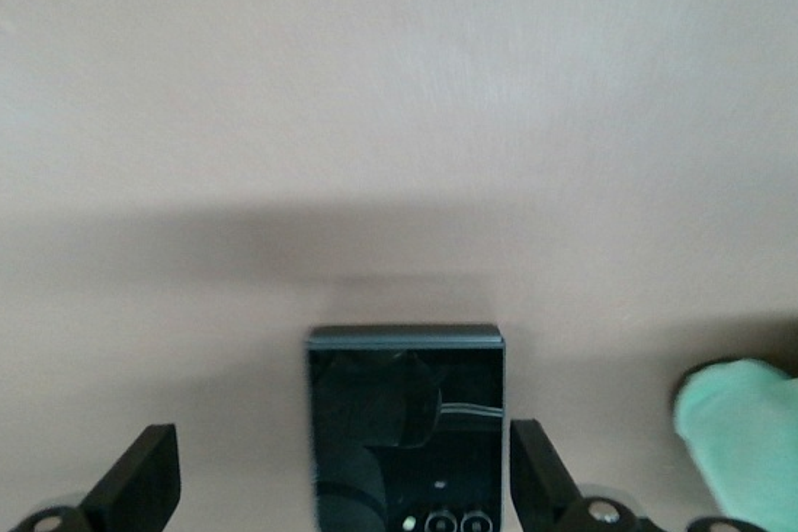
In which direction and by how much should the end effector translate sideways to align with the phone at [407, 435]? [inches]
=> Roughly 0.8in right.
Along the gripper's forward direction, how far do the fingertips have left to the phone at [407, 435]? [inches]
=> 1.2in ahead.
